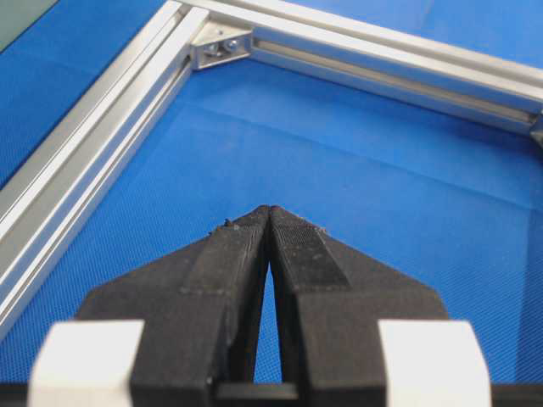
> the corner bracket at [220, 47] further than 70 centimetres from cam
No.
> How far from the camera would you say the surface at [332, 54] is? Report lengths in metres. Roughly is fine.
Somewhere near 0.33 metres.
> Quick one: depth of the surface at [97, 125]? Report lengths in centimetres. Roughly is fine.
About 28 centimetres from the camera.
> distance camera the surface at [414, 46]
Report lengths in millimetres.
Maybe 318 millimetres.
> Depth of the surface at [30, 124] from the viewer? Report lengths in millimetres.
Looks like 310 millimetres.
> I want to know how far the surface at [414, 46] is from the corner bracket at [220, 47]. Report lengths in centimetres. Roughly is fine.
Just about 12 centimetres.
